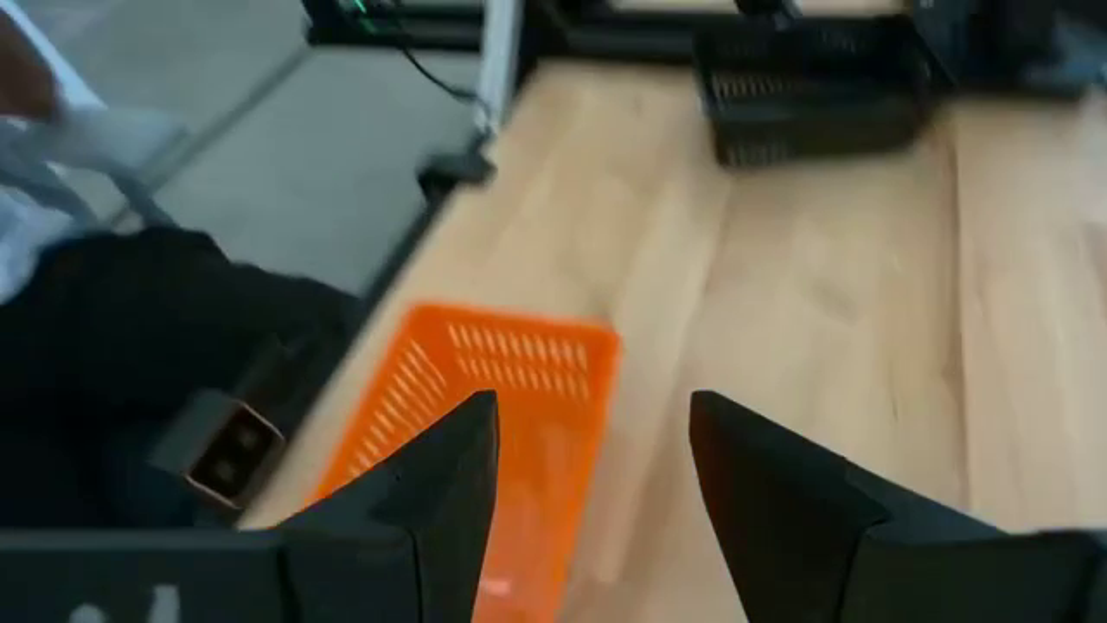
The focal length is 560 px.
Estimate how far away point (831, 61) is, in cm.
43.6
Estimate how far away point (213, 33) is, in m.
2.768
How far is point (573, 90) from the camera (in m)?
0.495
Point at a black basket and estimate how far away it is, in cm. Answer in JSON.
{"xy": [813, 83], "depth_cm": 44.3}
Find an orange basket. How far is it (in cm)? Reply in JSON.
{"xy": [462, 352], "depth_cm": 30.6}
